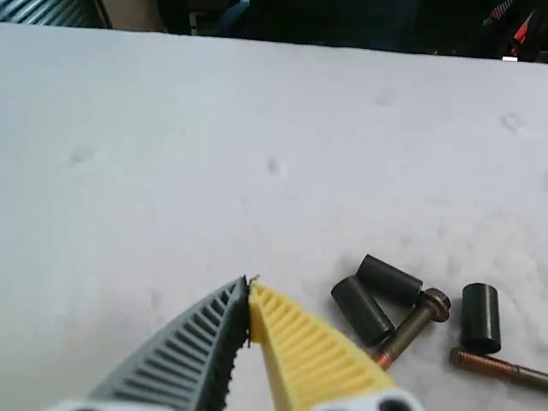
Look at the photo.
Which sits closer to the camera, point [177, 226] or point [498, 87], in this frame? -> Point [177, 226].
Range to point [513, 86]? -> ~356 mm.
What's the range from the camera to point [250, 265]? -> ~238 mm.
Checking: how far is point [459, 335] from my camera right now? -> ~205 mm.
